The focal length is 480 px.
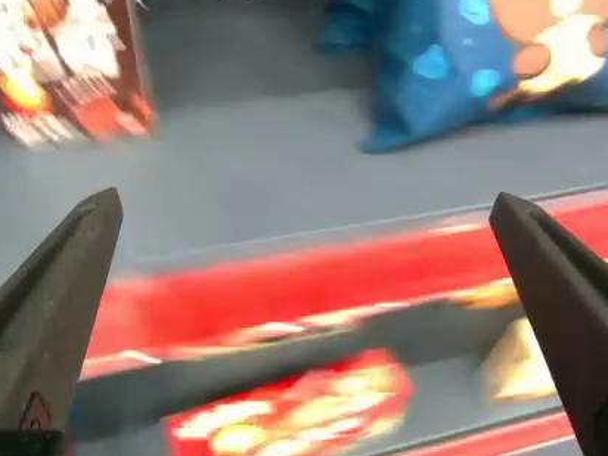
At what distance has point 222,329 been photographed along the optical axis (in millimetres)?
246

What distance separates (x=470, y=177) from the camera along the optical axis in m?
0.292

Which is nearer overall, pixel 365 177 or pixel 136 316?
pixel 136 316

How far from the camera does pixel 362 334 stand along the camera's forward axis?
0.689m

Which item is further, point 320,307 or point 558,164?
point 558,164

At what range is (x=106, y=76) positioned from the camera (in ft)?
0.937

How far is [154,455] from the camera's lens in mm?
564

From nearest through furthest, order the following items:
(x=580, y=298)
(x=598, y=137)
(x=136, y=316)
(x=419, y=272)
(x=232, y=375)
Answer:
(x=580, y=298) → (x=136, y=316) → (x=419, y=272) → (x=598, y=137) → (x=232, y=375)

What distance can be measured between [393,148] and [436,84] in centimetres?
4.7

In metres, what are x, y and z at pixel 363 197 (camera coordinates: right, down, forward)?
(0.034, -0.018, 0.278)

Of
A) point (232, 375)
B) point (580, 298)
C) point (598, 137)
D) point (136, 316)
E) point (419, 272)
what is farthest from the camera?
point (232, 375)

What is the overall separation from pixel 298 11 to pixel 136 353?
35.9cm

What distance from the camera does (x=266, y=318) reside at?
0.826 feet

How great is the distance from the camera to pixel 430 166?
0.299 meters

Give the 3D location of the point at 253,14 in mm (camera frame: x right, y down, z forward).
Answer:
(-48, -201, 448)

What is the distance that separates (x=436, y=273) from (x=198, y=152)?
0.524 feet

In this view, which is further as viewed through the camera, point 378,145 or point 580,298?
point 378,145

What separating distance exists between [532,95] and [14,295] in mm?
300

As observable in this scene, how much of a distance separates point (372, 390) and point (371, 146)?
12.21 inches

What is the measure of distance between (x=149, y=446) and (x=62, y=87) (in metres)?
0.450

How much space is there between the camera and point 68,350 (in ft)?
0.293

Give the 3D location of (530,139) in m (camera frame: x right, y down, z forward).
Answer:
(0.147, -0.058, 0.321)

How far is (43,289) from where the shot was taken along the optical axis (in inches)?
3.39
